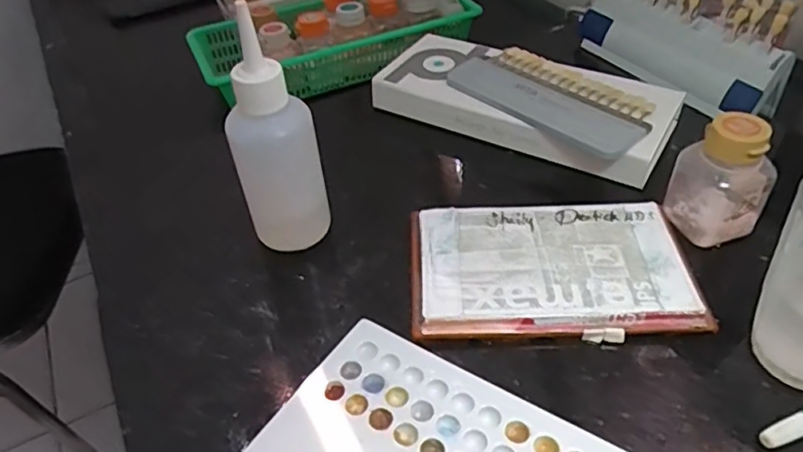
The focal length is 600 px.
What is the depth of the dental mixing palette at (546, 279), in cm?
33.5
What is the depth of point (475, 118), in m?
0.435
